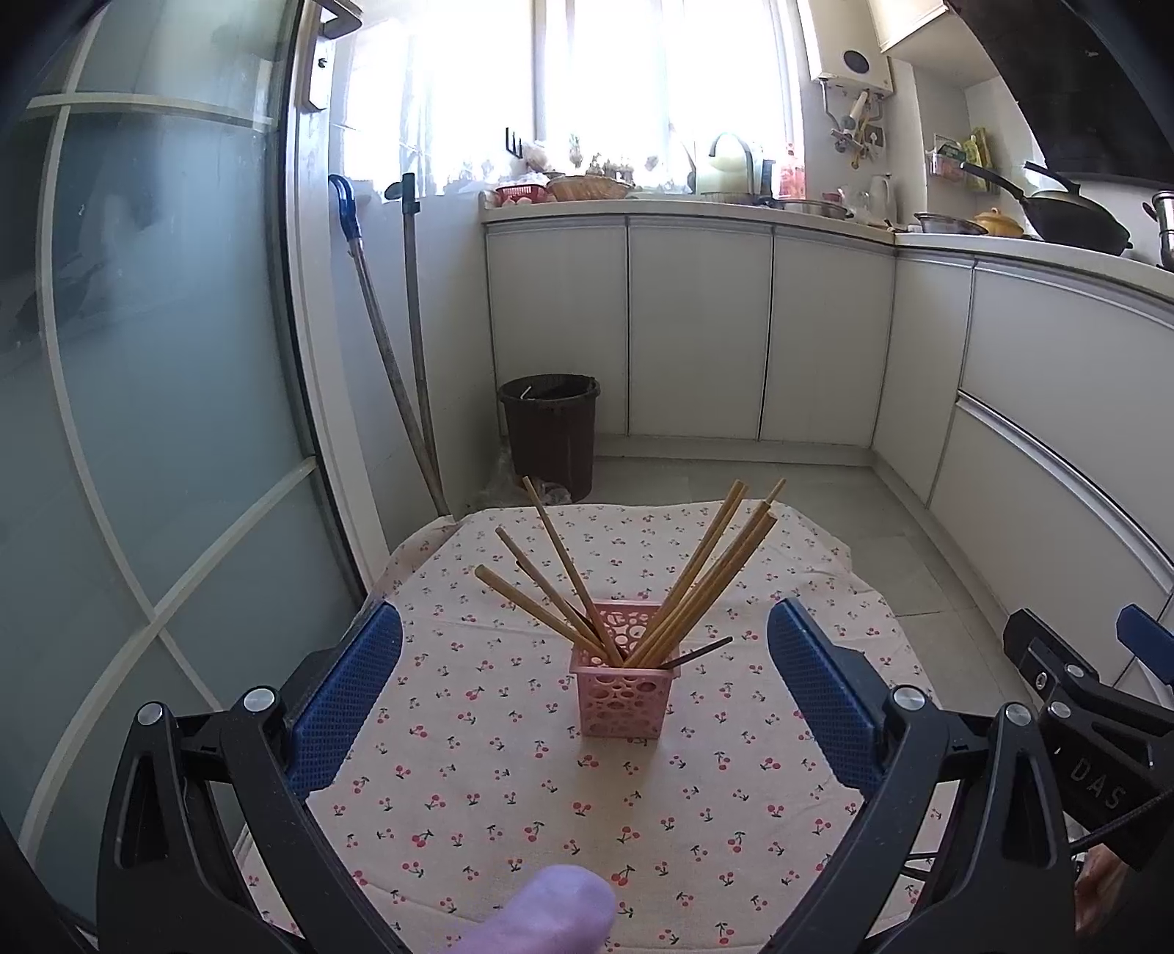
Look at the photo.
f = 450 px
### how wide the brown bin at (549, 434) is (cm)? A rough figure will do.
About 22 cm, judging by the image.

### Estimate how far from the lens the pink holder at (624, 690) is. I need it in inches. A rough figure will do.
Its depth is about 12 in.

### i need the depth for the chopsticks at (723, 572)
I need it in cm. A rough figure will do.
29 cm.

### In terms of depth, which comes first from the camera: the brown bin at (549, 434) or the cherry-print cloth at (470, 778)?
I'd say the cherry-print cloth.

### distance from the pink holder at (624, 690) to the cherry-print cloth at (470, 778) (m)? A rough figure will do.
Around 0.15 m.

